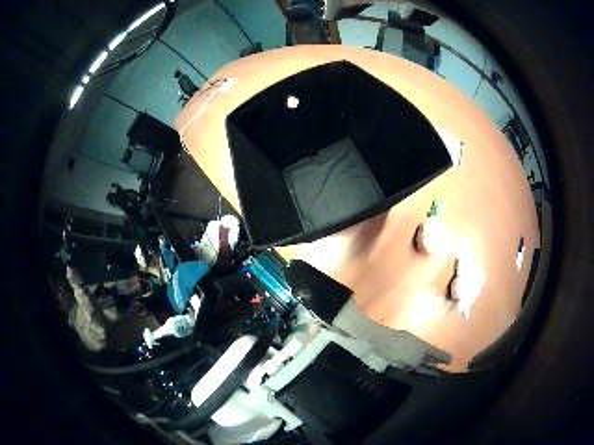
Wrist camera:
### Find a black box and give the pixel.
(335,149)

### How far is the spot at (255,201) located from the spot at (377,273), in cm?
~37.8 cm

